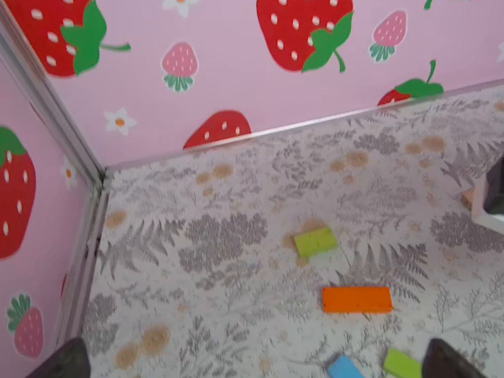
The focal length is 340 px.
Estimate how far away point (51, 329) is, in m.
0.514
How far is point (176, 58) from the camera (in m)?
0.606
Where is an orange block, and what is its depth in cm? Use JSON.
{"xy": [355, 300], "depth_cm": 45.2}
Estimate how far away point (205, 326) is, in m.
0.473
